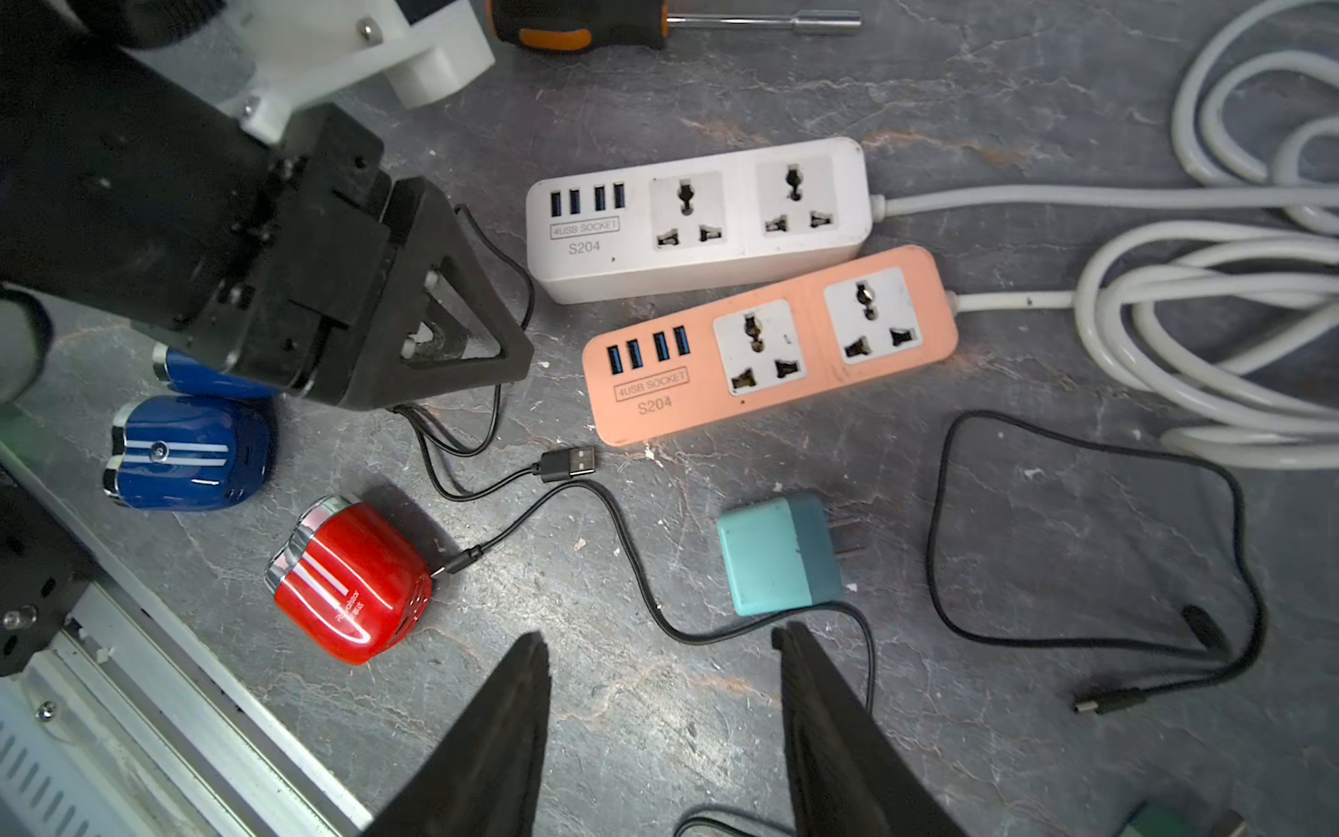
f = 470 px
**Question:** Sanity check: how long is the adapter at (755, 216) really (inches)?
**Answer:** Best guess, 6.2 in.

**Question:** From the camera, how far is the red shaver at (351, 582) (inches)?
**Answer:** Depth: 8.3 in.

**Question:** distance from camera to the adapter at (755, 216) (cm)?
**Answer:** It's about 21.3 cm away.

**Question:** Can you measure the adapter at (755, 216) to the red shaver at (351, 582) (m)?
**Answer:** approx 0.240 m

